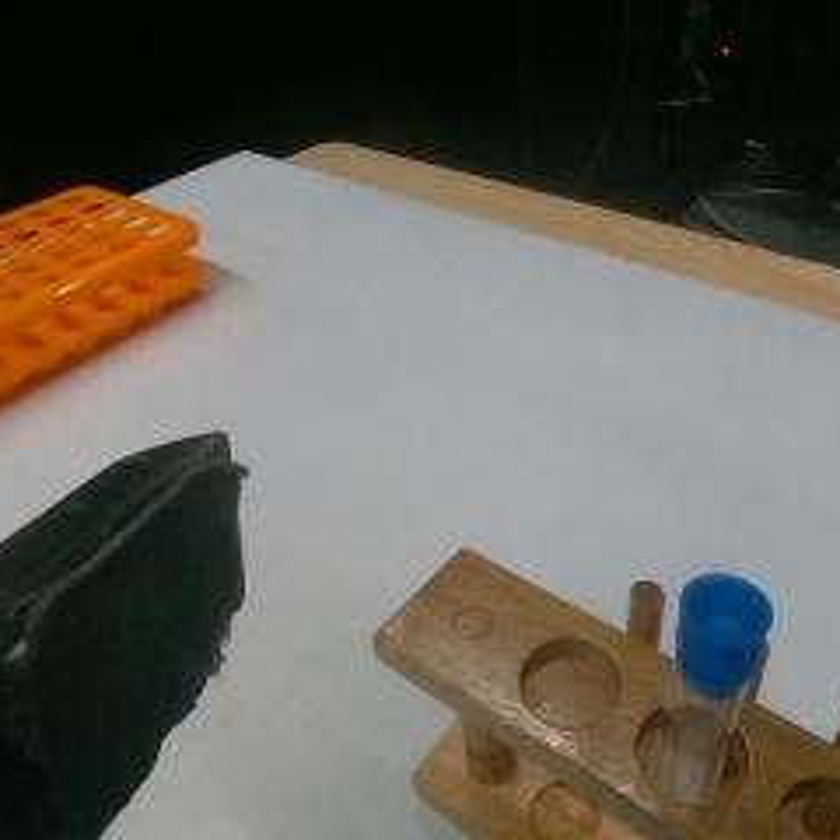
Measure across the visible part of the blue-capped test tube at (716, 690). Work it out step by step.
Real size ≈ 1.3 cm
Endpoints: (671, 684), (744, 694)
Size in pixels = √((744 − 671)² + (694 − 684)²) = 74 px
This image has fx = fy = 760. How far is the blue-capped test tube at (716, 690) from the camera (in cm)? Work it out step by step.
Distance from the camera = focal length × real size ÷ size in pixels = 760 × 1.3 ÷ 74 = 13.4 cm
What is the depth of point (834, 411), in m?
0.367
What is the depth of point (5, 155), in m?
1.071
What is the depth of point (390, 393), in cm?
39.5
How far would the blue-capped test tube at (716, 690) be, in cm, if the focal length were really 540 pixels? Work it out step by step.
Distance from the camera = focal length × real size ÷ size in pixels = 540 × 1.3 ÷ 74 = 9.5 cm
